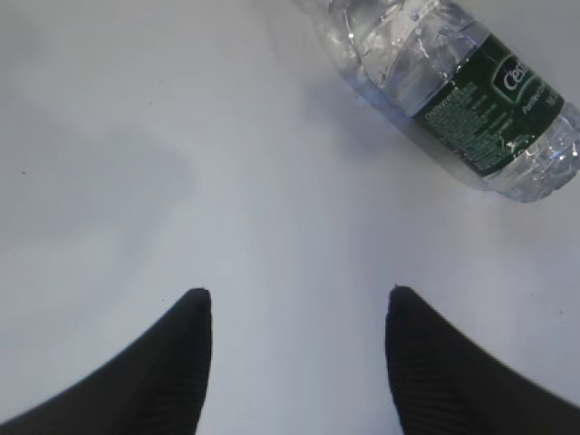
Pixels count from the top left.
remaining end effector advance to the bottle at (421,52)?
14.8 cm
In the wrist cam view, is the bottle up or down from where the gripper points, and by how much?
up: 6.2 cm
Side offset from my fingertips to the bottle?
right: 6.6 cm
